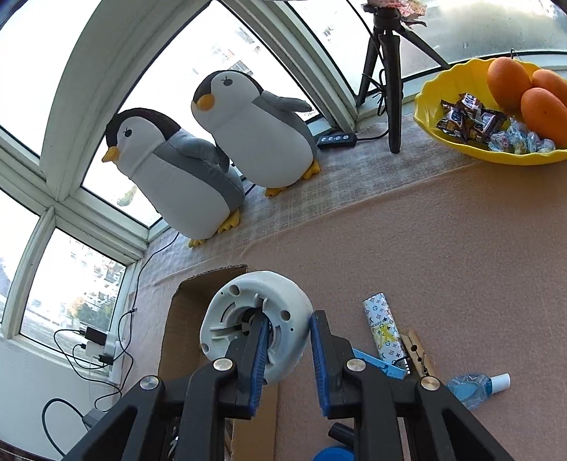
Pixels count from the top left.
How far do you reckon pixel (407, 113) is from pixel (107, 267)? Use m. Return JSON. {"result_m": 0.896}
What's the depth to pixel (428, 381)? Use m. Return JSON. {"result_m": 0.058}
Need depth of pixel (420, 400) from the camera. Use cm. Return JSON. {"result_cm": 5.2}
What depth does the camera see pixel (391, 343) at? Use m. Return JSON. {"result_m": 0.176}
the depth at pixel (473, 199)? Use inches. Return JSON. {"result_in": 7.7}
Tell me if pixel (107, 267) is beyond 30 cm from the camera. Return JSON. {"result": true}
